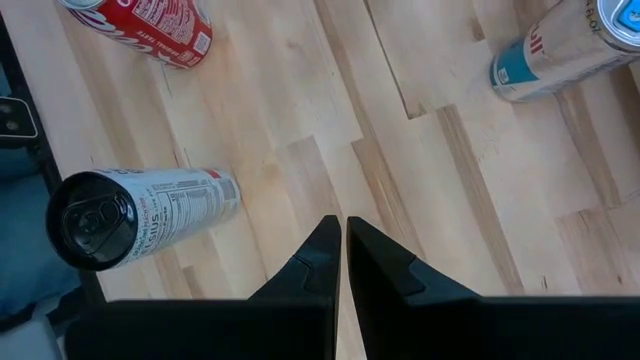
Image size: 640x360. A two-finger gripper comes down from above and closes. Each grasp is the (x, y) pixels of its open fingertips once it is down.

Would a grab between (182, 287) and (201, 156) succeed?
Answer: No

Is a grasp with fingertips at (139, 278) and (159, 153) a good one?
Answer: Yes

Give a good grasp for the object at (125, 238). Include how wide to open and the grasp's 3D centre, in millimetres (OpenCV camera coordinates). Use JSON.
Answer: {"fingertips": [[116, 152], [143, 273]], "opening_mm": 77, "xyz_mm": [-117, 23, 202]}

